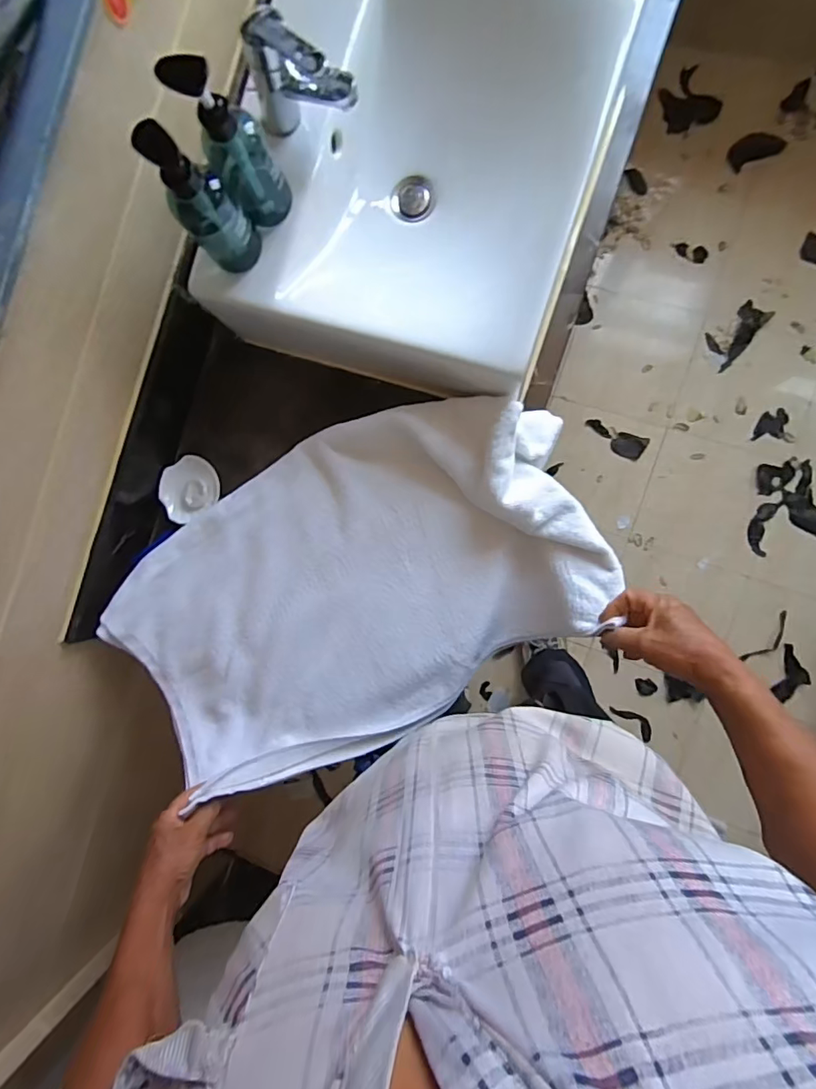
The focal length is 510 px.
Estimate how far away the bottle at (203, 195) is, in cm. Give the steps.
Opposite edges: (138, 122), (250, 269)
Actual size ≈ 21.6 cm
Apparent size = sqrt((250 - 138)^2 + (269 - 122)^2) = 185 px
Distance = focal length * actual size / apparent size = 510 * 21.6 / 185 = 59.5 cm
